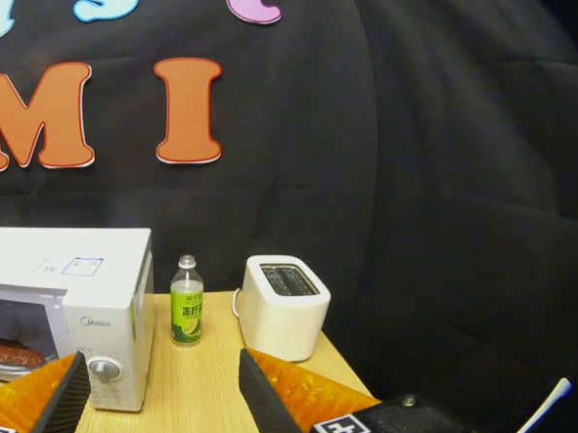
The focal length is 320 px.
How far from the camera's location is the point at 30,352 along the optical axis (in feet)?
1.069

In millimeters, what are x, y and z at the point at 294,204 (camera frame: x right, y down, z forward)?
(16, -34, 809)

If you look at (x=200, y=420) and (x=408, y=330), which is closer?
(x=200, y=420)

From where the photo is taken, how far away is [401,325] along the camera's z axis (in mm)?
791

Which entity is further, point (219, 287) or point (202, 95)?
point (219, 287)

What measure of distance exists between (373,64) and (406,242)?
0.575 meters

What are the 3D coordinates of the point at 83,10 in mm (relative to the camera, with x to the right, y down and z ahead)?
(-427, -608, 485)

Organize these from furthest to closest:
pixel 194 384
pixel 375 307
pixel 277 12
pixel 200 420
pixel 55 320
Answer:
1. pixel 375 307
2. pixel 277 12
3. pixel 194 384
4. pixel 200 420
5. pixel 55 320

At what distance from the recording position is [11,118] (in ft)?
1.567

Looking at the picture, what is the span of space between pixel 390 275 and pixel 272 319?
49.0 centimetres

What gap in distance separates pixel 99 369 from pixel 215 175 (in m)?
0.552

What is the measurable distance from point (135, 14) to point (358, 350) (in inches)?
48.27

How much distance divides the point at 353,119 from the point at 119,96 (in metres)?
0.612

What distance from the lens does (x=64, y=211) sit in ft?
1.939

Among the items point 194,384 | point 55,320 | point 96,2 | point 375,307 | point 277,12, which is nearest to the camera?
point 55,320

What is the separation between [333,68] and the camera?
30.59 inches

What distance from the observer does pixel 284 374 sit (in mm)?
123

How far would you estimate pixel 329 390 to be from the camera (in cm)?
11.1

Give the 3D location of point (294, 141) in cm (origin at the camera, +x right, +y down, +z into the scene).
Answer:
(2.5, -21.1, 77.2)

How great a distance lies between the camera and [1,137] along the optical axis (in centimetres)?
48.4

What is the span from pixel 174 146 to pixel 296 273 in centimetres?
41.8

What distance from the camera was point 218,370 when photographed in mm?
462

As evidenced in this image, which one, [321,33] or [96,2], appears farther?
[321,33]
